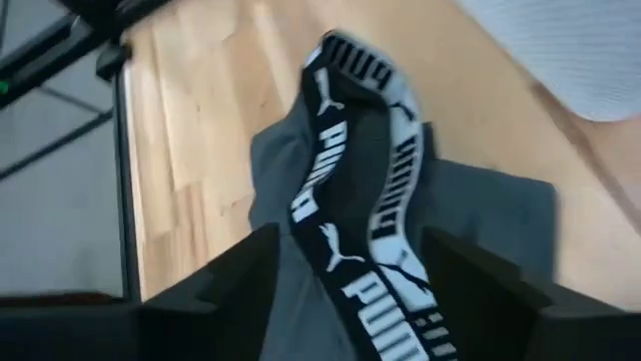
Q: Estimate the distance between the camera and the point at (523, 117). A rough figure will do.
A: 23 cm
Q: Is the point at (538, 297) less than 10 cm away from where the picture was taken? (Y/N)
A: Y
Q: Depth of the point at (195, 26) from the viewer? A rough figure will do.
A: 39 cm
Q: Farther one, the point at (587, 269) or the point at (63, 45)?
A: The point at (63, 45)
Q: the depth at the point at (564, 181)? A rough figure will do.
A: 21 cm
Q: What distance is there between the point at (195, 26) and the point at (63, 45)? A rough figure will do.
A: 22 cm
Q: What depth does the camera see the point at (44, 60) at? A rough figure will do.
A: 46 cm
